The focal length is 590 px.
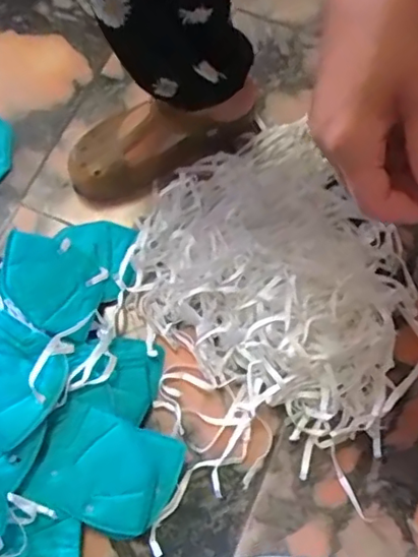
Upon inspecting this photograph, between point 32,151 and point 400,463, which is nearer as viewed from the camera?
point 400,463

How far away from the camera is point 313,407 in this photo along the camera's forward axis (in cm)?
62.8

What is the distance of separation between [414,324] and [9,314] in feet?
1.49

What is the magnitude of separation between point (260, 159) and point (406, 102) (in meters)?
0.42

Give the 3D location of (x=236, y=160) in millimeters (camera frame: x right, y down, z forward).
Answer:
(33, -141, 711)

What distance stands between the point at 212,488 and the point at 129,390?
135mm

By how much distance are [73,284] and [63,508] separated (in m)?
0.24

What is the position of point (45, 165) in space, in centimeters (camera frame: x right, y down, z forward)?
(-20.3, -14.0, 73.0)

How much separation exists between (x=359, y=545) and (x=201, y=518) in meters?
0.17

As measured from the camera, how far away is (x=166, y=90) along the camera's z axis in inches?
24.39

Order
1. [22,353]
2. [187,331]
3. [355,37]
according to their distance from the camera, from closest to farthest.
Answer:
[355,37]
[22,353]
[187,331]

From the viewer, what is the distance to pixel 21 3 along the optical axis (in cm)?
80.1

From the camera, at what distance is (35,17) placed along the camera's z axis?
0.81 meters

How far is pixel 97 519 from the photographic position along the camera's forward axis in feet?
1.88

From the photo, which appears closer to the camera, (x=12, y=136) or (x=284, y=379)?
(x=284, y=379)

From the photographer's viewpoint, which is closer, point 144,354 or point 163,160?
point 144,354

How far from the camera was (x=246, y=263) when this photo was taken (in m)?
0.65

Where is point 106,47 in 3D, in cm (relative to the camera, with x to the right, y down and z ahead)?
(-13.4, -30.0, 77.6)

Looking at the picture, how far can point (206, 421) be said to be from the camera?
63.1 cm

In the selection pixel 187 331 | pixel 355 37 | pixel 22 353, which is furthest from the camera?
pixel 187 331

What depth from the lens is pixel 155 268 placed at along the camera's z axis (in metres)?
0.67

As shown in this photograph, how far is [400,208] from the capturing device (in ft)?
1.12

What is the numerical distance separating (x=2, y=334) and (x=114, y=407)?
138mm
